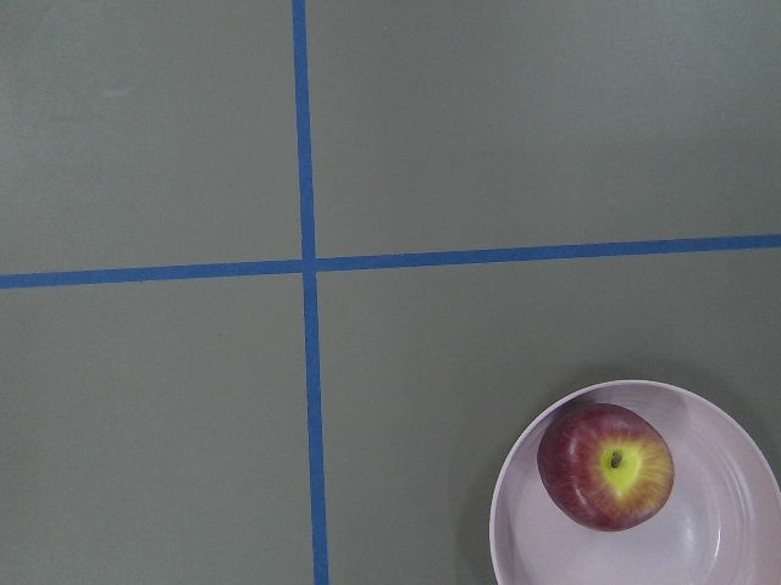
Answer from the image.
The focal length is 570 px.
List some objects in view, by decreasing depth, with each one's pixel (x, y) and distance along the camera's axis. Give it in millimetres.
pink bowl: [720, 524]; 398 mm
red apple: [605, 467]; 339 mm

